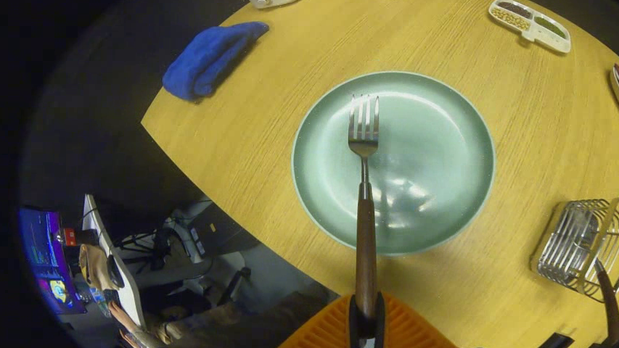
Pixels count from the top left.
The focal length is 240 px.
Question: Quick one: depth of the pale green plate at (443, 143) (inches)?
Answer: About 9.0 inches

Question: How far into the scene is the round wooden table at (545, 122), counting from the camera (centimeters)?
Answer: About 18.3 centimeters

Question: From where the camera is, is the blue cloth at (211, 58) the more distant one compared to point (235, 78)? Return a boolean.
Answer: False

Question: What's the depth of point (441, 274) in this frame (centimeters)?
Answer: About 20.4 centimeters

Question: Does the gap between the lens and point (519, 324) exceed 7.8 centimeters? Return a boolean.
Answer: True

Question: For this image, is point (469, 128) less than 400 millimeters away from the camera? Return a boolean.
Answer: True

